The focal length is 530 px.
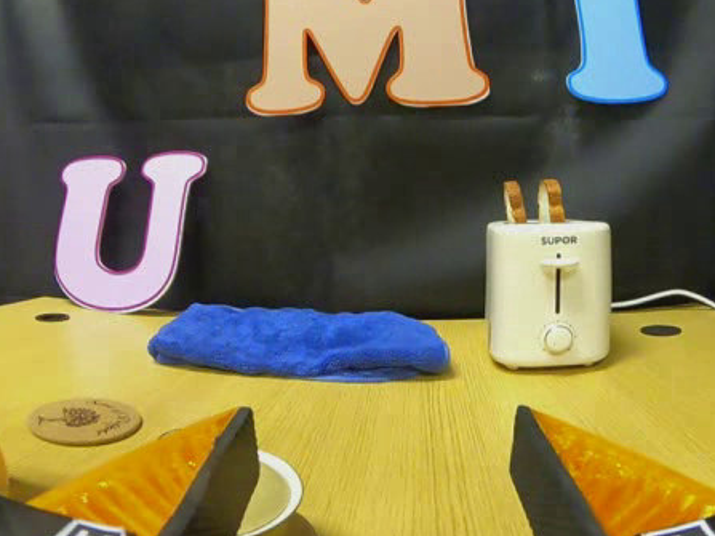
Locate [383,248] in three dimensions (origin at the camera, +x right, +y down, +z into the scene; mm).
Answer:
(41, -34, 808)

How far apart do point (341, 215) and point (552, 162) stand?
34.8 centimetres

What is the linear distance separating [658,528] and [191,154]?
2.886ft

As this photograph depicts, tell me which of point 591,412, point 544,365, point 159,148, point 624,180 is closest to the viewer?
point 591,412

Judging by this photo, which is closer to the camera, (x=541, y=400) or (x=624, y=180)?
(x=541, y=400)

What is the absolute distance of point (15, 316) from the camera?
742 millimetres

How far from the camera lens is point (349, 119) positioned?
0.773 meters

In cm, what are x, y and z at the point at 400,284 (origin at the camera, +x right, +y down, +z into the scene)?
(6.9, 3.0, 81.5)

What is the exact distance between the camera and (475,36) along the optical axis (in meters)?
0.710

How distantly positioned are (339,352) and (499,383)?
170 millimetres

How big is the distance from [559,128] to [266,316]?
1.762 ft

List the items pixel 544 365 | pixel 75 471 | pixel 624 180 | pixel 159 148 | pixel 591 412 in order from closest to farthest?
pixel 75 471
pixel 591 412
pixel 544 365
pixel 624 180
pixel 159 148

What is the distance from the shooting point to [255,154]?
809 mm

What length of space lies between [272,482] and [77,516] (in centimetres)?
14.6

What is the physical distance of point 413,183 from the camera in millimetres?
778

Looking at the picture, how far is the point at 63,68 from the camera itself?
32.71 inches

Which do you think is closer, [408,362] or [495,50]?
[408,362]

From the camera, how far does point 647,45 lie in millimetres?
635

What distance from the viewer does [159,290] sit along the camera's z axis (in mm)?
840

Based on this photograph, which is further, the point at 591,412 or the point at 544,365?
the point at 544,365

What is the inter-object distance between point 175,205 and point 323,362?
0.478 m

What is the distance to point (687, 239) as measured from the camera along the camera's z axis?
675 mm

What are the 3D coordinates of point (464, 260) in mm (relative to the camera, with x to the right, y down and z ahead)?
(168, -12, 788)
